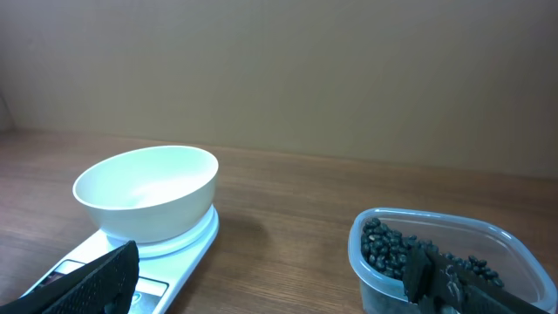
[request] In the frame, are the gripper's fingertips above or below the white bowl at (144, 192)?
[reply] below
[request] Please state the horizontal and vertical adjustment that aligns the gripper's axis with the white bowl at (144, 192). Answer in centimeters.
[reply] left by 19.1 cm and down by 14.4 cm
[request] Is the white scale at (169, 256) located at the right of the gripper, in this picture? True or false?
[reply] false
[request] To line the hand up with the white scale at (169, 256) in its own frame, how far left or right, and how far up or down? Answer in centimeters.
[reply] left by 12.4 cm and down by 16.9 cm
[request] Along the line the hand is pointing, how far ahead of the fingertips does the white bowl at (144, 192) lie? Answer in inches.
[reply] approx. 10.7 in
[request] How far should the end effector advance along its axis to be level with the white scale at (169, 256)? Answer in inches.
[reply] approx. 6.8 in
